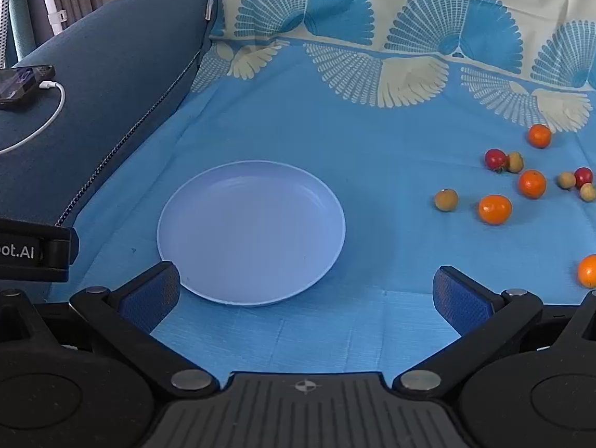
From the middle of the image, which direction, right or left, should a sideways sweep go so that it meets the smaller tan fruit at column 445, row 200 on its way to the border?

Right.

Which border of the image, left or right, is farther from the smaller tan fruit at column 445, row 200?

Left.

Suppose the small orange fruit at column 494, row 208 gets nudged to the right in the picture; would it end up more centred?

No.

